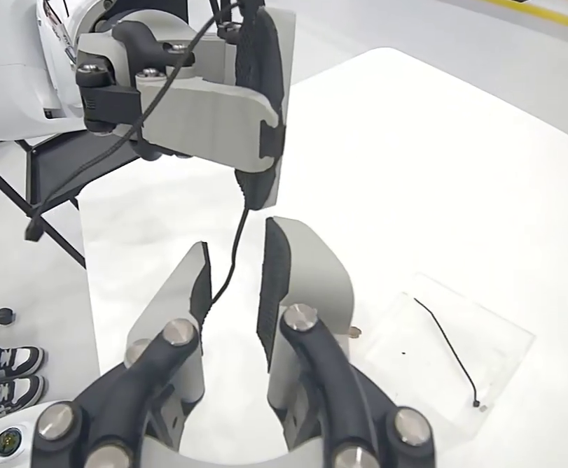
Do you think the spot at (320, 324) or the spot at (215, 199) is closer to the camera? the spot at (320, 324)
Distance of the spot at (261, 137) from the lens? 91 mm
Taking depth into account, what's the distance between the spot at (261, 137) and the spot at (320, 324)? 50 mm
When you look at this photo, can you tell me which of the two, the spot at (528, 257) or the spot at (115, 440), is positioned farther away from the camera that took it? the spot at (528, 257)
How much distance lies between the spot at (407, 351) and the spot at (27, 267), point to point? 1313 mm
